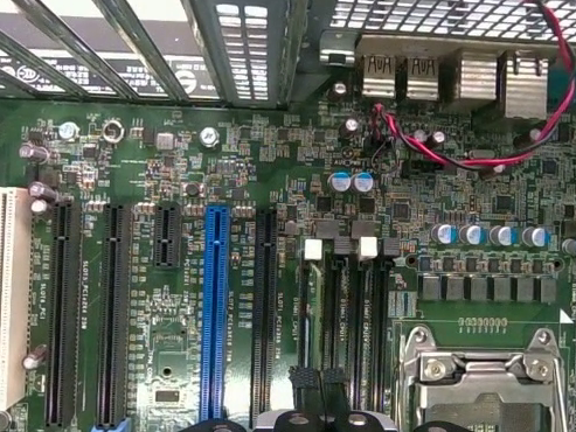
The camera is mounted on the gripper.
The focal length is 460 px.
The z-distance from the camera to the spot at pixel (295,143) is 7.8 inches.
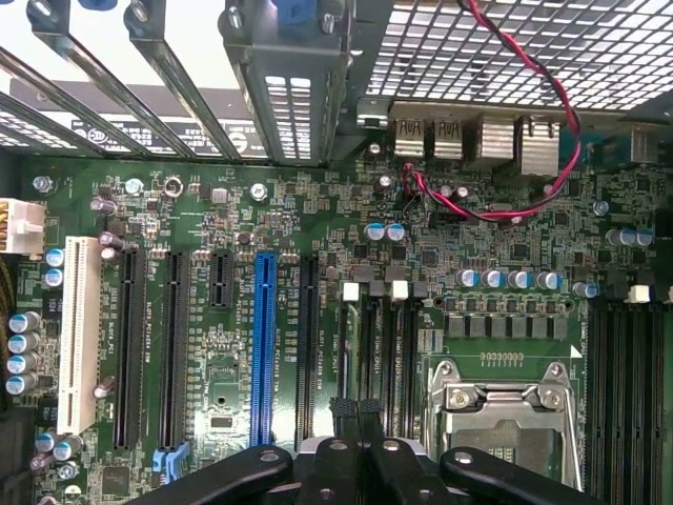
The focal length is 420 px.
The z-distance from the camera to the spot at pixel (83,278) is 7.1 inches.
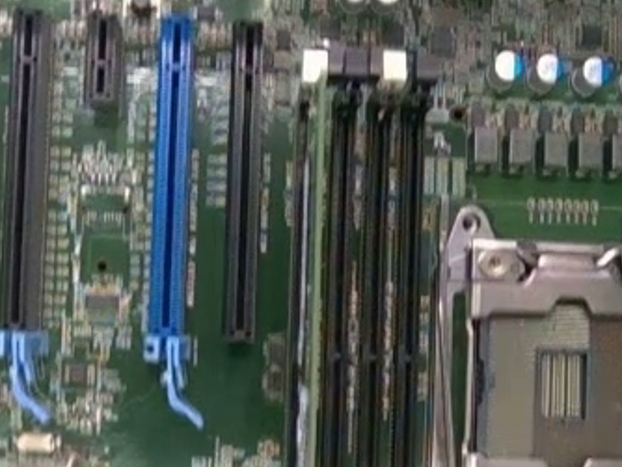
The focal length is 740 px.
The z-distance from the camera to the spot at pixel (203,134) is 8.6 inches.
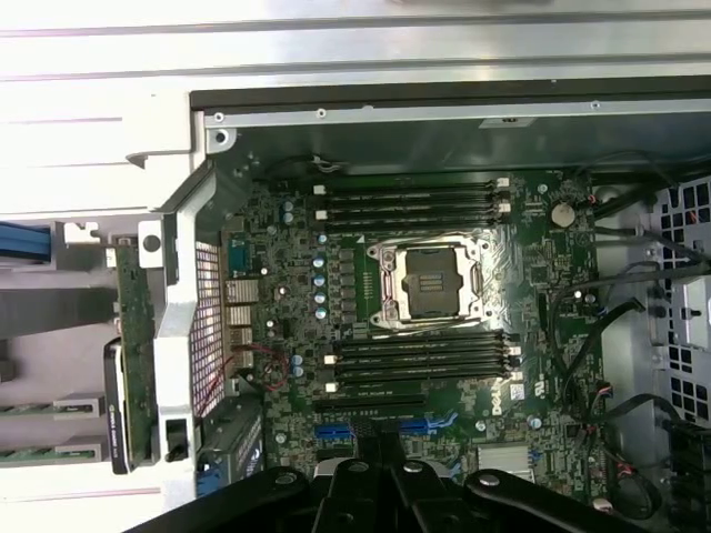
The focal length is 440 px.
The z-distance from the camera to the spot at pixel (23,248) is 12.1 inches.
